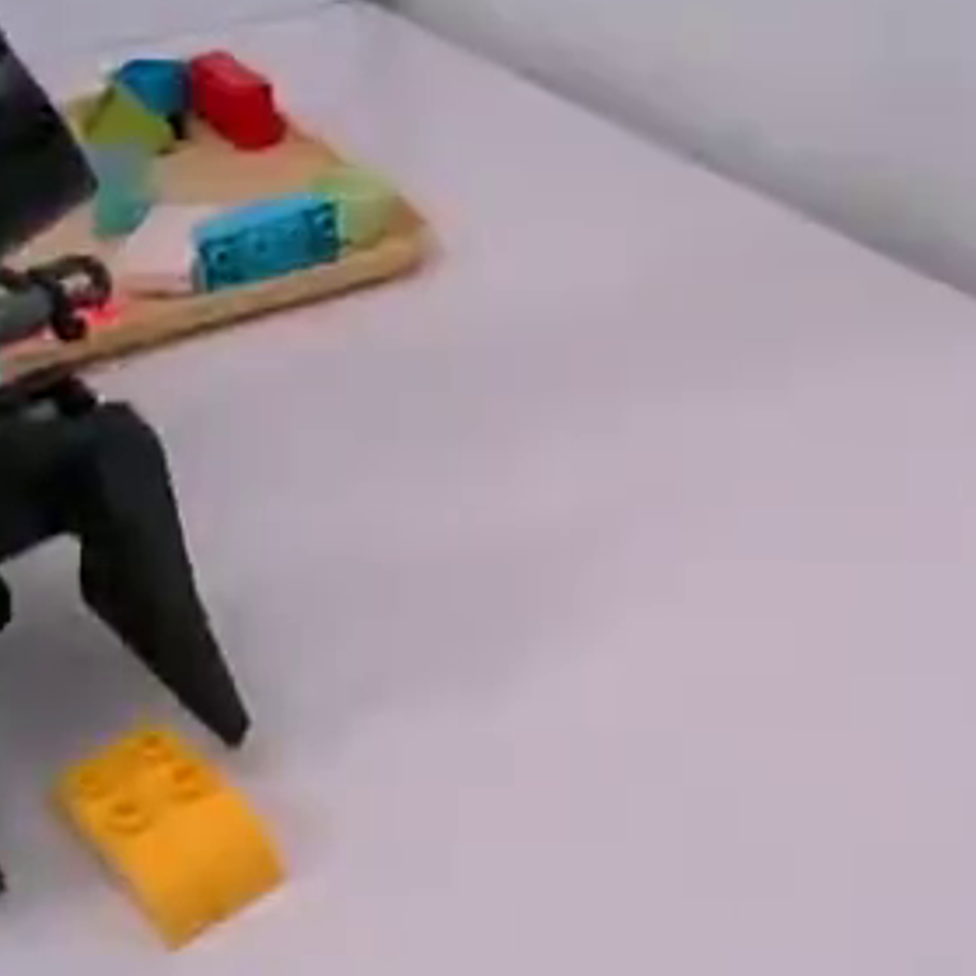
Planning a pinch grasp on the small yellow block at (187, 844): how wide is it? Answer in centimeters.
roughly 3.2 cm
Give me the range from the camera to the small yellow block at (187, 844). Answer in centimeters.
roughly 31.9 cm
